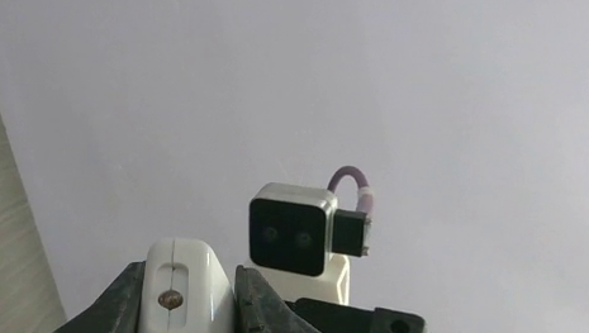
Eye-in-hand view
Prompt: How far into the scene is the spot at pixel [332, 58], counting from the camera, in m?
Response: 0.772 metres

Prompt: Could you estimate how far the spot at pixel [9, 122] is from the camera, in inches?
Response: 27.4 inches

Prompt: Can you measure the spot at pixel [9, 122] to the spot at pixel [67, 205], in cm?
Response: 13.8 centimetres

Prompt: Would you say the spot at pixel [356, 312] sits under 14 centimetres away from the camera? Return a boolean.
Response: false

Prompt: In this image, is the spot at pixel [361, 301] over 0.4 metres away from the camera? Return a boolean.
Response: true

